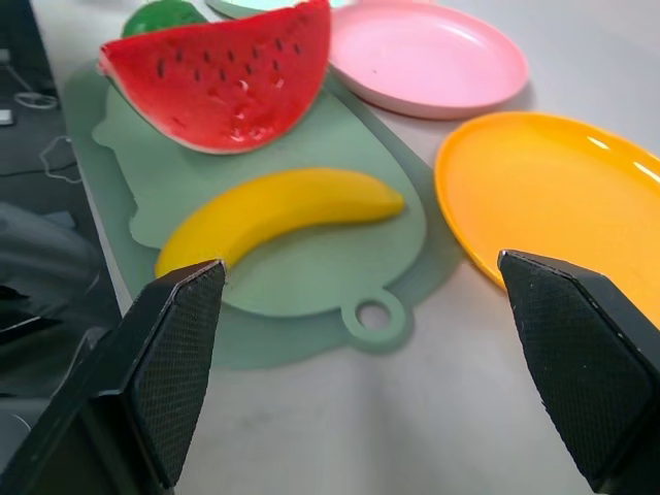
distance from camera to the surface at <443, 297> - 224 millimeters
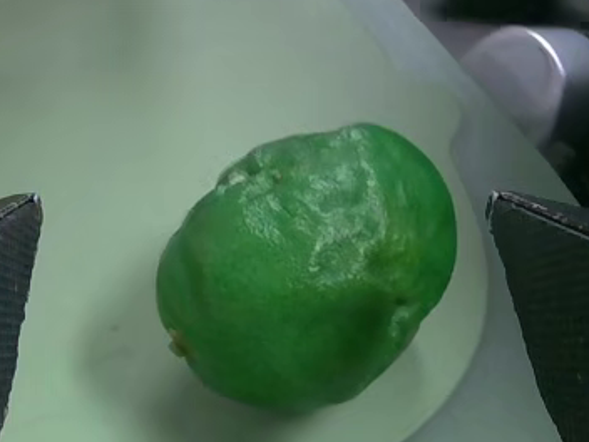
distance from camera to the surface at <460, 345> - 166 millimeters
